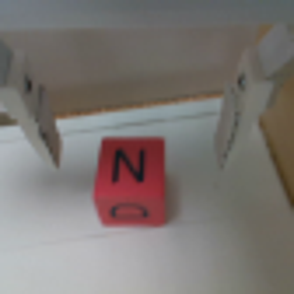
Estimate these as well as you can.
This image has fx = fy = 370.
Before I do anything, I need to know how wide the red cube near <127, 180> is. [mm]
35 mm
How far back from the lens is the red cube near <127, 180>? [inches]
7.6 in
